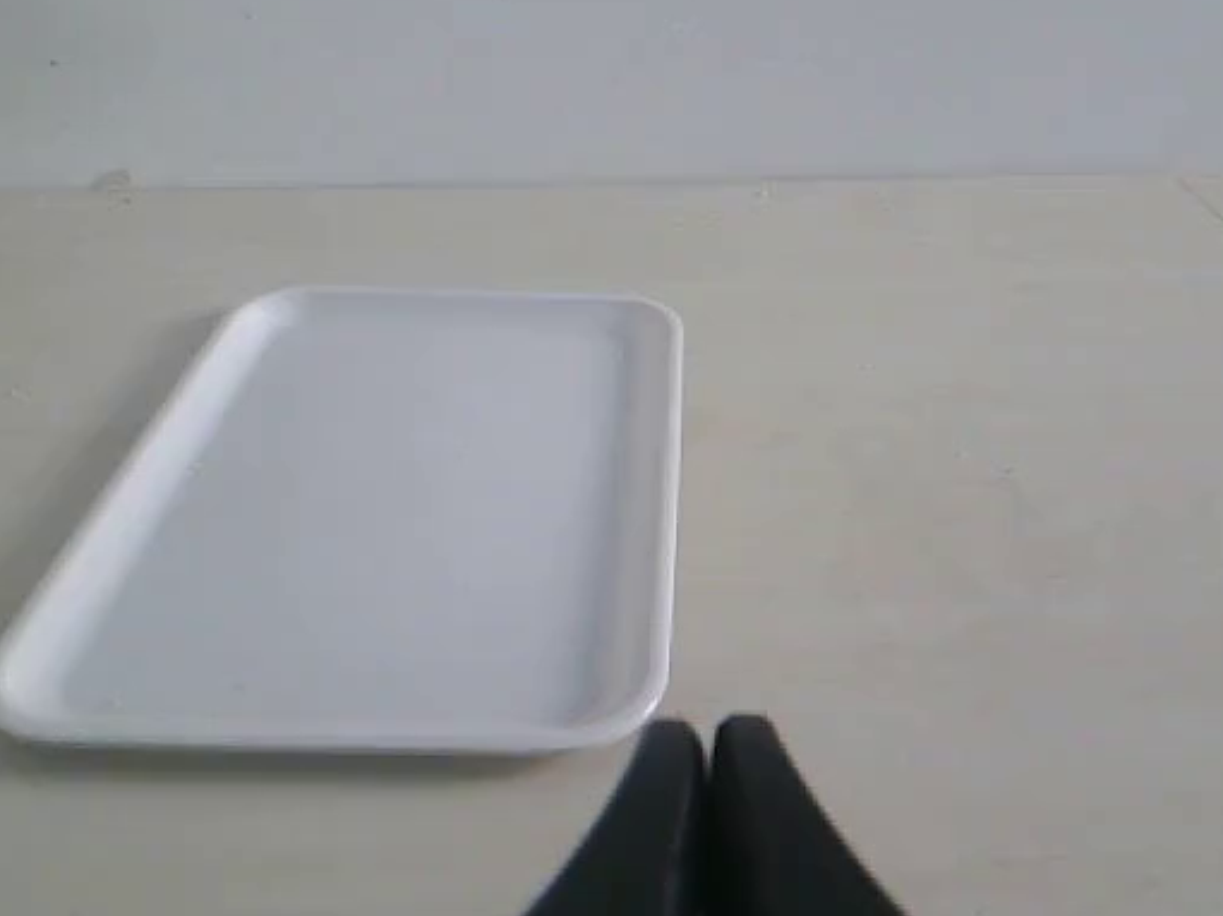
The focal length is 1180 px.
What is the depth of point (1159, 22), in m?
0.638
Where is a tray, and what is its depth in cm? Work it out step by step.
Location: (382, 535)
Edges: (91, 513), (674, 528)
Size in the image = sqrt((674 - 91)**2 + (528 - 513)**2) = 583 px
Real size ~ 19.6 cm
Distance from the camera = focal length * real size / size in the image = 1180 * 19.6 / 583 = 39.7 cm
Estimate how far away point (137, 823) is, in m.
0.312
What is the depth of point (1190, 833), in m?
0.321
